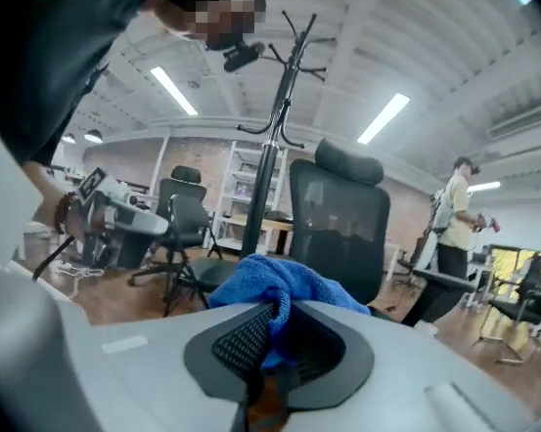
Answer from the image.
### distance camera the point at (x=308, y=114)
[m] Just the number.
2.54

### Judging by depth only, is the point at (x=361, y=159) nearer to the viewer than the point at (x=390, y=140)? Yes or no?
Yes

### please estimate depth for the point at (x=256, y=108)
[m] Just the number.
2.73

